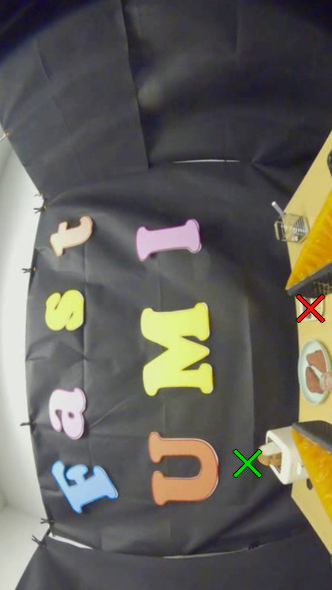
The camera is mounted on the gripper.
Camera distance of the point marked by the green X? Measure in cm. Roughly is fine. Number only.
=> 74
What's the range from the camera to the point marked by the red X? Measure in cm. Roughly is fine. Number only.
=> 67
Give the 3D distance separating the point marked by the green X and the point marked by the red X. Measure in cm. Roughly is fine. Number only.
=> 61
